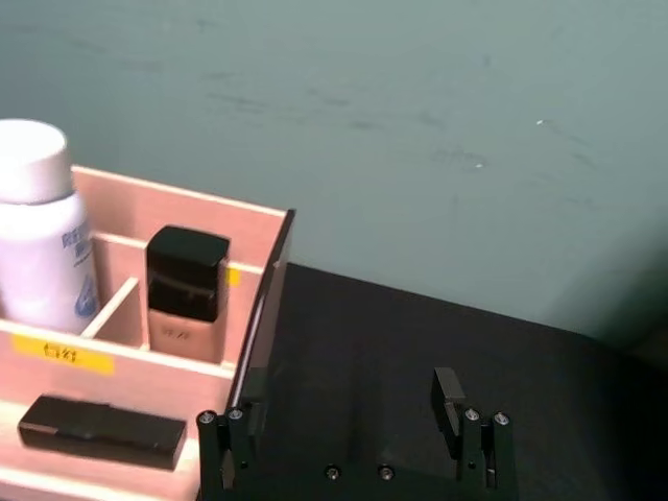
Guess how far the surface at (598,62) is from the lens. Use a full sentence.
From the lens, the surface at (598,62) is about 343mm away.

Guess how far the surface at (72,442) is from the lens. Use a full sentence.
From the lens, the surface at (72,442) is about 200mm away.

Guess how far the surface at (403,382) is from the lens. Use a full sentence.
From the lens, the surface at (403,382) is about 350mm away.

